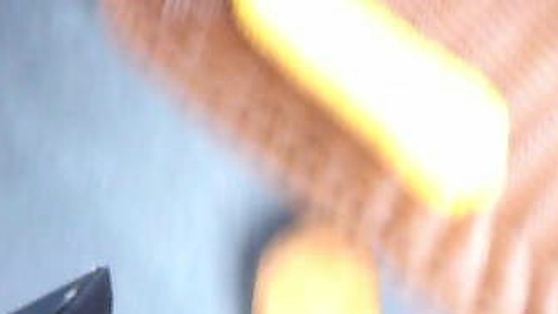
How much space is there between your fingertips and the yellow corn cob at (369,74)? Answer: 18.5 centimetres
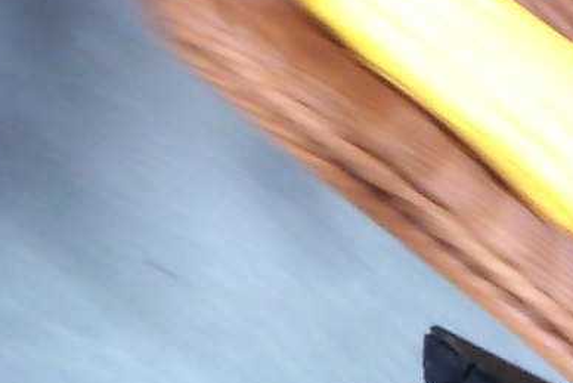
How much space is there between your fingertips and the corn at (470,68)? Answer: 13.5 centimetres
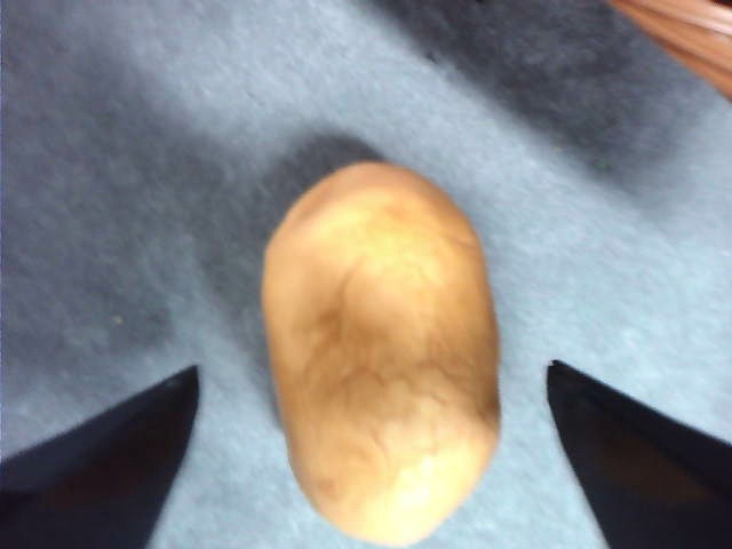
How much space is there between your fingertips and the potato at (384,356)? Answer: 2.9 centimetres
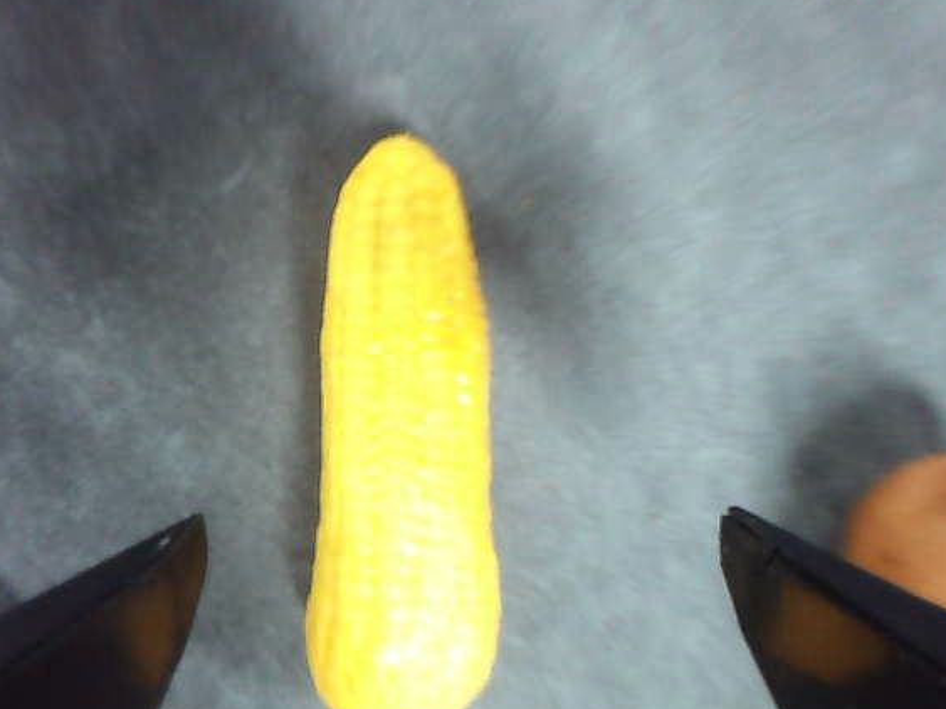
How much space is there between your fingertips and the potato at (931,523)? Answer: 11.8 centimetres
